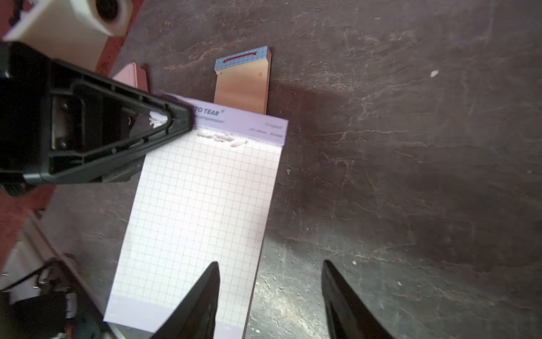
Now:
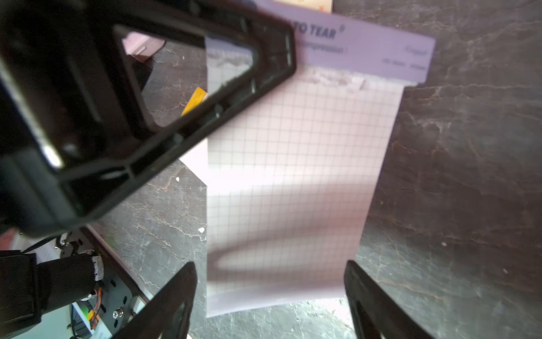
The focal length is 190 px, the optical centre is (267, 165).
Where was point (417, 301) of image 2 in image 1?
hidden
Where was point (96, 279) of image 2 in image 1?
[68, 316]
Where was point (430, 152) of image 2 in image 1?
[341, 185]
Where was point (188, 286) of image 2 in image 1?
on the gripper
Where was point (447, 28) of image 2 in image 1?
[347, 89]
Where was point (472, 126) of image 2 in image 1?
[368, 162]
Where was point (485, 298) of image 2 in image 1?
[386, 310]
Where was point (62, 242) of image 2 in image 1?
[42, 281]
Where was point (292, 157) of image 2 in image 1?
[185, 198]
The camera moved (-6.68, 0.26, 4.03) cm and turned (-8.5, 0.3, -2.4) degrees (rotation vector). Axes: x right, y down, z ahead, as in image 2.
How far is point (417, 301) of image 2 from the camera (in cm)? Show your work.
Same point in image 1: hidden, so can't triangulate
Depth: about 16.1 cm
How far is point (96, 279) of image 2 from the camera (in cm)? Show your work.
Same point in image 1: (68, 316)
Lens distortion: small, but non-square pixels can throw off triangulation
Depth: about 29.2 cm
